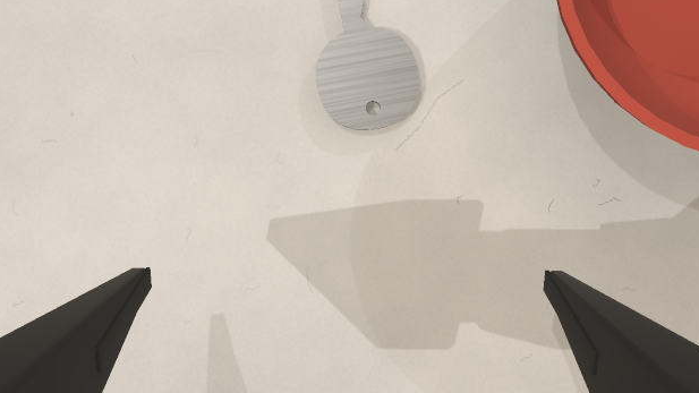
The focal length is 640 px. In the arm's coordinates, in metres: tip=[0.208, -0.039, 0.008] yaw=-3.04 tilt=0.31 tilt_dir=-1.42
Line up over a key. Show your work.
Key: pixel (363, 59)
Going straight down, the gripper lands at: (349, 252)
Gap right in the image ~ 0.003 m
Gap up in the image ~ 0.053 m
Image right, in the arm's axes = (cos(yaw), sin(yaw)) = (cos(-3.04), sin(-3.04)) = (-0.995, -0.101)
Image up, in the arm's axes = (-sin(yaw), cos(yaw)) = (0.101, -0.995)
Move = gap right * image right + gap up * image up = 0.003 * (-0.995, -0.101) + 0.053 * (0.101, -0.995) = (0.002, -0.053) m
Target = tip + move = (0.208, -0.039) + (0.002, -0.053) = (0.210, -0.092) m
Distance to move = sqrt(0.002**2 + (-0.053)**2) = 0.053 m
Lined up before moving (within 0.02 m)? 0.053 >= 0.02, so no
